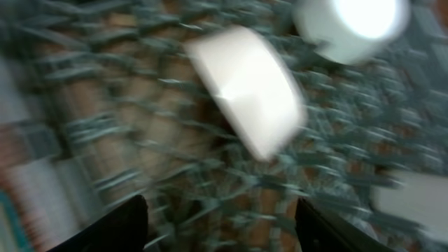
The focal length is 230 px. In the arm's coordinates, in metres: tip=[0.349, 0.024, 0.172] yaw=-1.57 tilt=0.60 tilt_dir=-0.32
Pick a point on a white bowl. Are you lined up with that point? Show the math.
White bowl: at (245, 73)
Spot straight below the gripper: (191, 175)
Gap right in the image ≈ 0.033 m
Gap up in the image ≈ 0.086 m
Image right, in the arm's axes = (cos(yaw), sin(yaw)) = (cos(-1.57), sin(-1.57)) = (0.001, -1.000)
Image up, in the arm's axes = (-sin(yaw), cos(yaw)) = (1.000, 0.001)
Move = gap right × image right + gap up × image up = 0.033 × (0.001, -1.000) + 0.086 × (1.000, 0.001) = (0.086, -0.033) m
Target = tip + move = (0.349, 0.024) + (0.086, -0.033) = (0.435, -0.009) m
Length of the move = √(0.086² + (-0.033)²) = 0.092 m
Lined up (within 0.02 m)? 0.092 ≥ 0.02, so no
